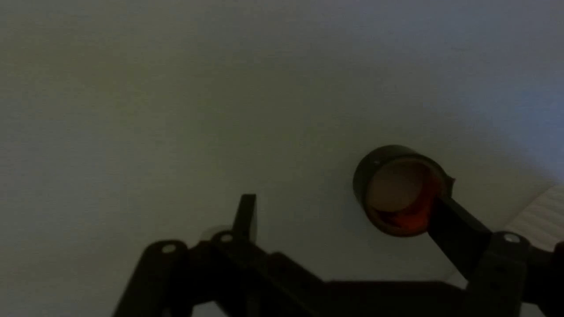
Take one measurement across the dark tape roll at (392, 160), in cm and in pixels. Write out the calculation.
True size: about 4.5 cm
Edges: (373, 223), (422, 155)
Size in the image = sqrt((422 - 373)^2 + (223 - 155)^2) = 84 px
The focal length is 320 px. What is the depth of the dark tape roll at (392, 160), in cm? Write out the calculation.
Depth = focal length * true size / size in the image = 320 * 4.5 / 84 = 17.1 cm
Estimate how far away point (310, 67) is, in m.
0.188
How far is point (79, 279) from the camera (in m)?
0.224
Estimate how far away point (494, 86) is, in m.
0.186
